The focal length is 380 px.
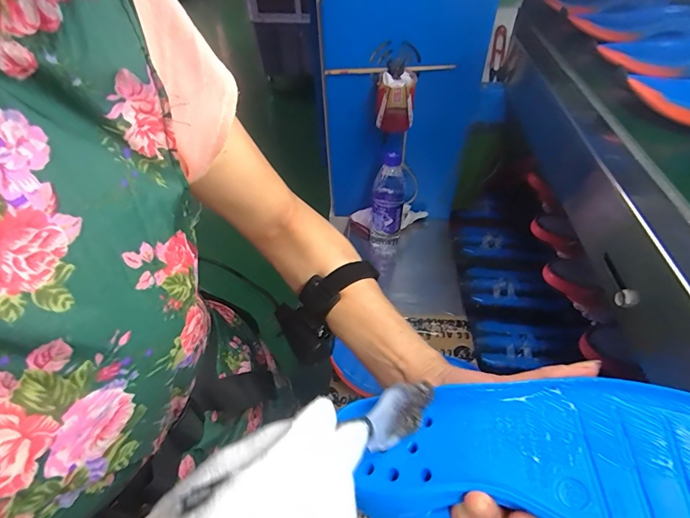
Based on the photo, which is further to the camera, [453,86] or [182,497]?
[453,86]

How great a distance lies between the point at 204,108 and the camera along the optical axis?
24.5 cm

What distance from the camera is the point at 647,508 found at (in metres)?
0.191

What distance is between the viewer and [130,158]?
7.96 inches

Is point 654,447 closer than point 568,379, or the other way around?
point 654,447

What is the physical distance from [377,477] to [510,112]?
649 mm

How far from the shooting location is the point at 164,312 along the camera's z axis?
210 mm

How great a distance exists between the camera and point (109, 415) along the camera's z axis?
0.638 ft

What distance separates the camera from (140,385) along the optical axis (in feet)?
0.674

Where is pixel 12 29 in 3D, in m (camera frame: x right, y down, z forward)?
(-0.131, -0.090, 0.150)

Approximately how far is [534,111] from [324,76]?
370 mm

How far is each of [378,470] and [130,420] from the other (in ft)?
0.508

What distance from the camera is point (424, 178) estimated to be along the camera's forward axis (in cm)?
90.5

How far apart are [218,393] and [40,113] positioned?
0.251 metres

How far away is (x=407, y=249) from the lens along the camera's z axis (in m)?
0.859

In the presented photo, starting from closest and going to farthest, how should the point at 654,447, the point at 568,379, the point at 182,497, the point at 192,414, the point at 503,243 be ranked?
the point at 182,497 → the point at 654,447 → the point at 568,379 → the point at 192,414 → the point at 503,243

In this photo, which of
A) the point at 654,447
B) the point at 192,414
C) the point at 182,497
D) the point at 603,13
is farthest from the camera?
the point at 603,13

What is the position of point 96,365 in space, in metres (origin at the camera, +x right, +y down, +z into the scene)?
(-0.120, 0.052, 0.183)

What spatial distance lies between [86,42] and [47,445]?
0.587ft

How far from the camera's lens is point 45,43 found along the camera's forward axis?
0.156 meters

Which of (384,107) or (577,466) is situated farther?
(384,107)

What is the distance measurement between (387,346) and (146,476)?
0.204m

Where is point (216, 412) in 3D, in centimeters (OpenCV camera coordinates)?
(-11.6, 13.8, 34.2)
